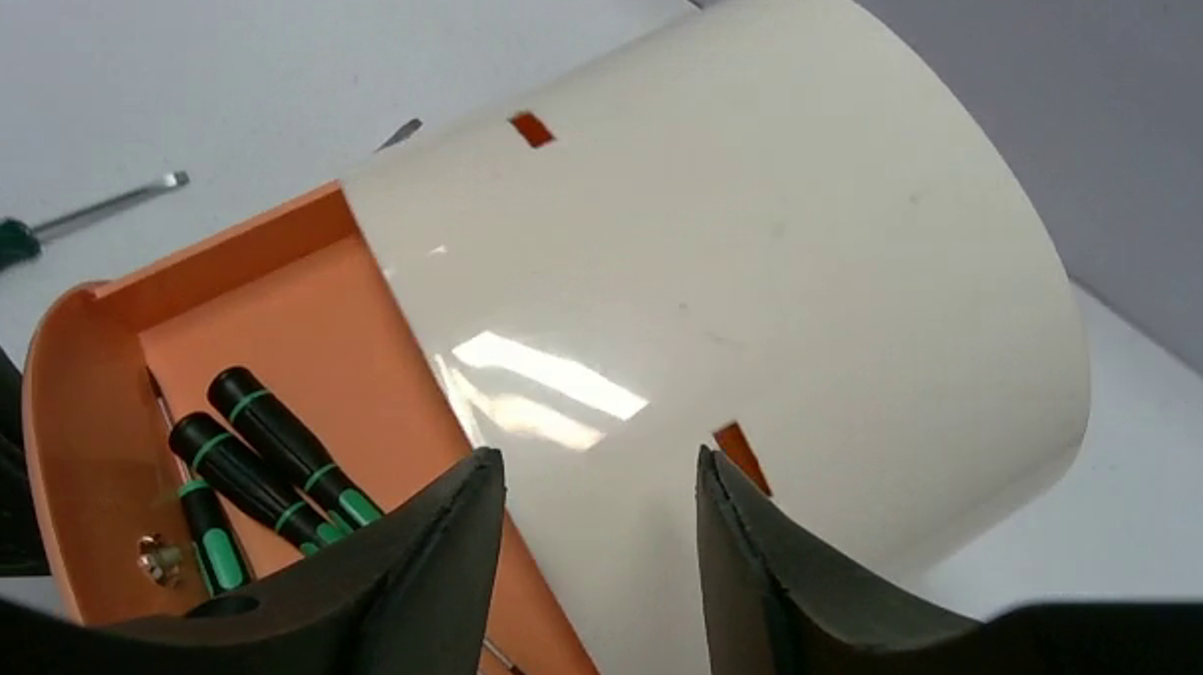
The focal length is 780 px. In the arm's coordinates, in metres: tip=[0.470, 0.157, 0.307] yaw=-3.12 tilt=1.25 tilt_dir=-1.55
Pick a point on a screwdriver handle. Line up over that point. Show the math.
Screwdriver handle: at (241, 398)
Where the gripper would land: (605, 512)
Offset right in the image ≈ -0.122 m
Offset up in the image ≈ 0.047 m
Image right, in the arm's axes = (cos(yaw), sin(yaw)) = (cos(-3.12), sin(-3.12)) = (-1.000, -0.022)
Image up, in the arm's axes = (-sin(yaw), cos(yaw)) = (0.022, -1.000)
Move = offset right × image right + offset up × image up = -0.122 × (-1.000, -0.022) + 0.047 × (0.022, -1.000) = (0.123, -0.044) m
New position = tip + move = (0.470, 0.157) + (0.123, -0.044) = (0.593, 0.113) m
Distance to move = √(0.123² + (-0.044)²) = 0.131 m
Already lined up (within 0.02 m)? 0.131 ≥ 0.02, so no
